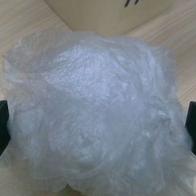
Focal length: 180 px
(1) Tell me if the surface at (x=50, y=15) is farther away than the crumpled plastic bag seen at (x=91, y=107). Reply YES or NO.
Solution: YES
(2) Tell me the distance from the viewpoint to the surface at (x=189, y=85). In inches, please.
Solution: Looks like 7.4 in.
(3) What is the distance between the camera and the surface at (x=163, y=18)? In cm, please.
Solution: 23.3 cm from the camera.
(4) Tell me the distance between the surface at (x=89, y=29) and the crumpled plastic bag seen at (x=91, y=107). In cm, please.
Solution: Estimated: 12.1 cm.
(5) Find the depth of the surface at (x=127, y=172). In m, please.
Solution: Maybe 0.085 m.
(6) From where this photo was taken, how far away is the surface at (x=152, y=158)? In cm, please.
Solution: That's 8.9 cm.
